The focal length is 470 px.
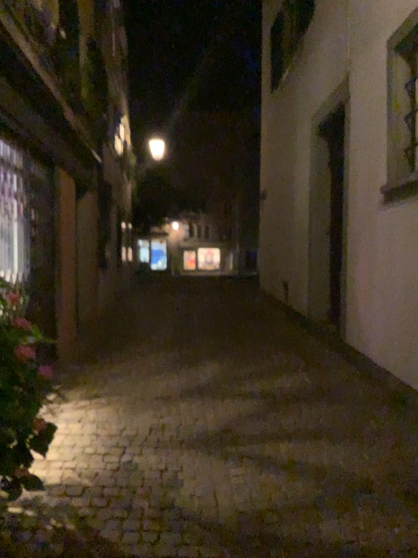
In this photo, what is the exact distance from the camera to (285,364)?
15.7 feet

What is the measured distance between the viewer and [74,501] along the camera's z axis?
2.39 metres

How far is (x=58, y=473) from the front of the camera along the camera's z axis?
2.65 m

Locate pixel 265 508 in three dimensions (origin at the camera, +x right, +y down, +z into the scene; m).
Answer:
(0.29, 1.19, 2.37)

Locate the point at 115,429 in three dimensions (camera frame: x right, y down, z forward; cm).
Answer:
(-64, 108, 324)

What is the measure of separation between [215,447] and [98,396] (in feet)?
4.11

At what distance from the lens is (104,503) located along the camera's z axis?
238 cm

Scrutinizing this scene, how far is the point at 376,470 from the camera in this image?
2701 mm

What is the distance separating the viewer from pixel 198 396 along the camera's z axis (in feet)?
12.8

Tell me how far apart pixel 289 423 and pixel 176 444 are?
2.83ft

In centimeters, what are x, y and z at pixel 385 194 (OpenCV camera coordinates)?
(160, -71, 423)

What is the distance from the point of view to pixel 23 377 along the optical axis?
2.04m

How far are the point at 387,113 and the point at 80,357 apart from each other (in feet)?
12.6

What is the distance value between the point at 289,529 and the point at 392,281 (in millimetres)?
2618

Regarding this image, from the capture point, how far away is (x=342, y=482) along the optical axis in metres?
2.60

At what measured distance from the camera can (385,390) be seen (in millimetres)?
3941

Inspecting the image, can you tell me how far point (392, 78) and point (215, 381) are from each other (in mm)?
3132

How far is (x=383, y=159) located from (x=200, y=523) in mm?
3368
